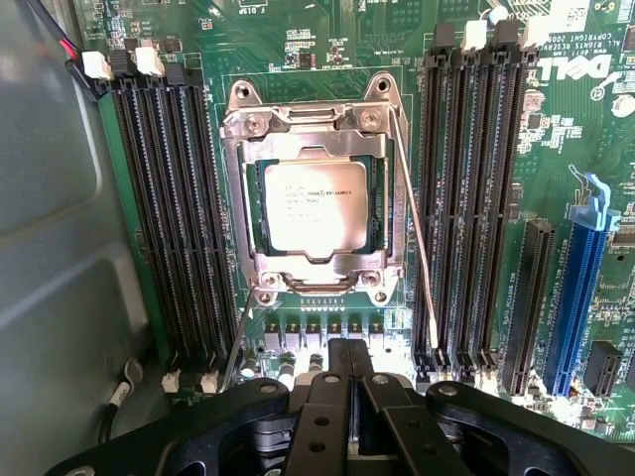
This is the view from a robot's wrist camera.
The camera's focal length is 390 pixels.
<question>Where the green motherboard near <301, 50> currently is, that's where the small square silver-topped cpu near <316, 200> should go; what's the move in the camera's left/right, up/down and forward/back directions? A rough figure will do.</question>
<answer>1 centimetre to the left, then 6 centimetres up, then 1 centimetre back.</answer>
<question>Does the small square silver-topped cpu come in narrower than 3 centimetres? (Y/N)</question>
<answer>N.</answer>
